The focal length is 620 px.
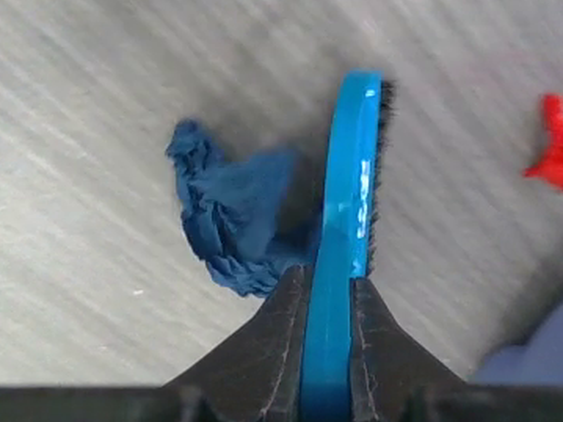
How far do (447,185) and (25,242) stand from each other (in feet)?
0.52

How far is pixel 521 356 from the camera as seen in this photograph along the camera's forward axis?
266 millimetres

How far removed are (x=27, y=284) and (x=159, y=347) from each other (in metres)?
0.05

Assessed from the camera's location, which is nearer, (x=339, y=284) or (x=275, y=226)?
(x=339, y=284)

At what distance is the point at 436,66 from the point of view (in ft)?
0.75

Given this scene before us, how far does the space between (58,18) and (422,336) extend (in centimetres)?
18.9

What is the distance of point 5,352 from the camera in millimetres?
228

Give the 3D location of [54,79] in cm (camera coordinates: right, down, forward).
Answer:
(-7.2, -4.2, 20.3)

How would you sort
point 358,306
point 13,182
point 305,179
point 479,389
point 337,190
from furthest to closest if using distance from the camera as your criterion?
point 305,179 → point 13,182 → point 337,190 → point 358,306 → point 479,389

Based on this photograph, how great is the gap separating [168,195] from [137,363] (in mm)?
68

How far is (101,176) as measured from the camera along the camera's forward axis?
21.6 cm

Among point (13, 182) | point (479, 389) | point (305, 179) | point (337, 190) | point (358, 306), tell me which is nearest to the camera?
point (479, 389)

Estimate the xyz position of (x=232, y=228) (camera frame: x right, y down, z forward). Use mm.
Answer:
(-16, 6, 216)

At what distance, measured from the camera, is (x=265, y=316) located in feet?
0.36

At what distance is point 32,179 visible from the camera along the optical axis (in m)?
0.21

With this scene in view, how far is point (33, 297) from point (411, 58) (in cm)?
16.1

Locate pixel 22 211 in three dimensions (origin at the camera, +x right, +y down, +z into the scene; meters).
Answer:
(-0.086, 0.000, 0.214)

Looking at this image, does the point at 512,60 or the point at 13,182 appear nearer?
the point at 13,182

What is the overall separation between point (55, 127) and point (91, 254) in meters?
0.05

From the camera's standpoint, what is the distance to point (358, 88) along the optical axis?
172mm

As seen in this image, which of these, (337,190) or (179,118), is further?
(179,118)

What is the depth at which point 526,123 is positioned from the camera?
0.807ft

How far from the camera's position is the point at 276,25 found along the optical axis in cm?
21.3
